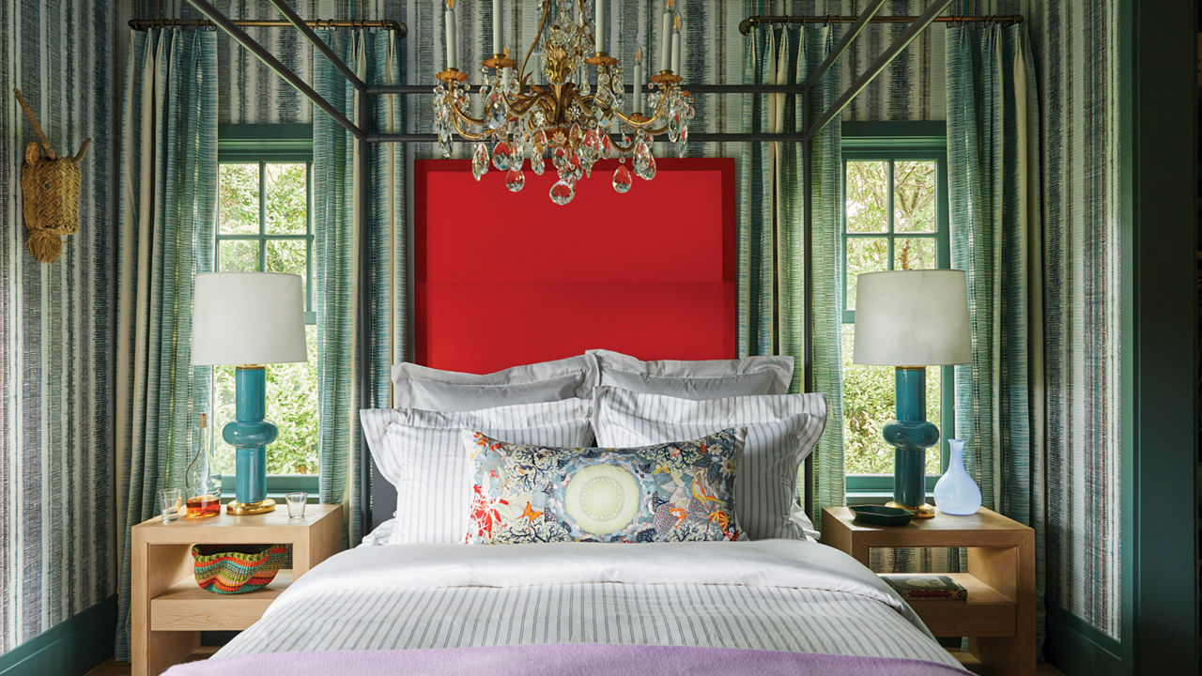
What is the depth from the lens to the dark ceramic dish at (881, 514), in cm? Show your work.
Edge pixels: (851, 511), (914, 516)
Real size parallel to the image plane ~ 22.0 cm
Size in pixels = sqrt((914 - 851)**2 + (516 - 511)**2) = 63 px
Focal length ~ 800 px
Depth = focal length * real size / size in pixels = 800 * 22.0 / 63 = 279.4 cm
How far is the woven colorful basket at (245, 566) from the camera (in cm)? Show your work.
Edge pixels: (193, 563), (284, 563)
Real size parallel to the image plane ~ 31.5 cm
Size in pixels = 284 - 193 = 91 px
Depth = focal length * real size / size in pixels = 800 * 31.5 / 91 = 276.9 cm
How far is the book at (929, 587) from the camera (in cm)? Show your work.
Edge pixels: (879, 574), (967, 598)
Real size parallel to the image plane ~ 31.1 cm
Size in pixels = sqrt((967 - 879)**2 + (598 - 574)**2) = 91 px
Depth = focal length * real size / size in pixels = 800 * 31.1 / 91 = 273.4 cm
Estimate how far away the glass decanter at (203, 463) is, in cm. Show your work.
Edge pixels: (202, 413), (204, 517)
Real size parallel to the image plane ~ 37.5 cm
Size in pixels = sqrt((204 - 202)**2 + (517 - 413)**2) = 104 px
Depth = focal length * real size / size in pixels = 800 * 37.5 / 104 = 288.5 cm
